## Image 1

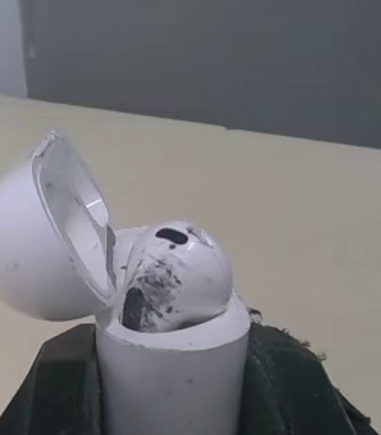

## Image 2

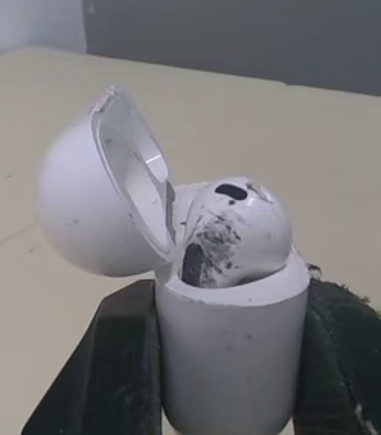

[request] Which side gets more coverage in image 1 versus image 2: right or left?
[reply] right
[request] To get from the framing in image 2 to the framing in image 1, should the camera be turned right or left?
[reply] right
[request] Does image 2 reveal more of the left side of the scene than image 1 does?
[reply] yes
